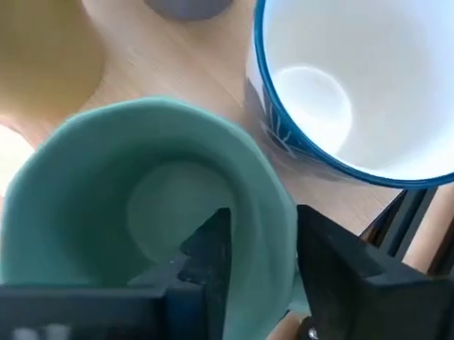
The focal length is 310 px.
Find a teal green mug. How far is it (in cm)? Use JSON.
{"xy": [148, 162], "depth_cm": 14.2}
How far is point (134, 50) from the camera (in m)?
0.20
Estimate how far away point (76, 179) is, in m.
0.11
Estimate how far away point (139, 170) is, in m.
0.14
